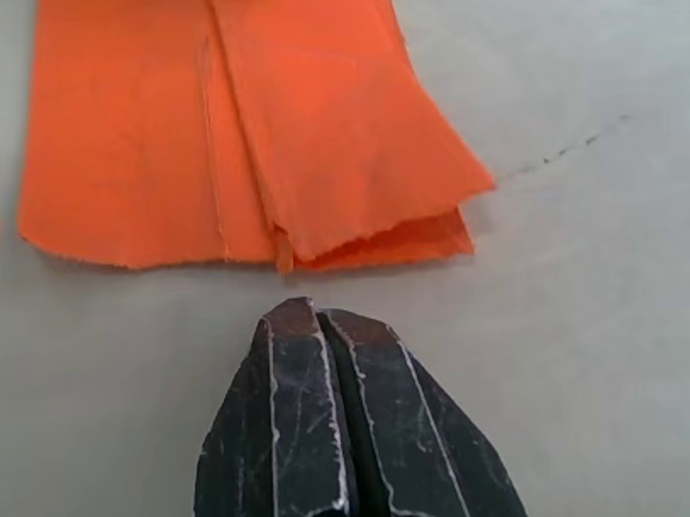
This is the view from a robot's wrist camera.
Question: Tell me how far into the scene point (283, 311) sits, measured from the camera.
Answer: 97 millimetres

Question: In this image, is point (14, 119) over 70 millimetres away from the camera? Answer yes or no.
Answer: Yes

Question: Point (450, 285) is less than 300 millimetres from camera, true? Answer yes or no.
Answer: Yes

